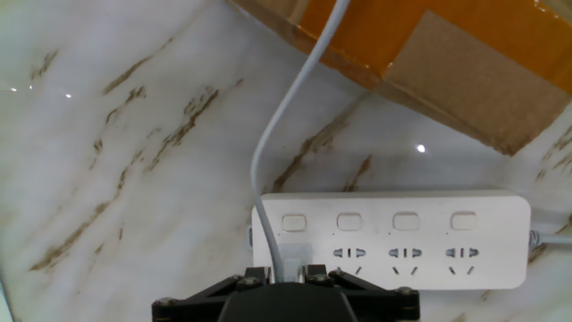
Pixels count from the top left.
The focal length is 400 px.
Q: distance between the point at column 320, row 142 and the point at column 416, row 213?
(A) 23 cm
(B) 9 cm
(C) 15 cm
=> B
Out of the point at column 354, row 71 and the point at column 57, row 130, which one is the farther away?
(A) the point at column 354, row 71
(B) the point at column 57, row 130
=> B
From this vantage point, how far off is the point at column 171, row 19?
(A) 124 cm
(B) 63 cm
(C) 32 cm
(D) 16 cm
=> C
What's the distance from my viewpoint to the point at column 185, row 149?
(A) 34 cm
(B) 74 cm
=> A
Please report the distance between the lens and the point at column 117, row 213.
(A) 35 cm
(B) 16 cm
=> A
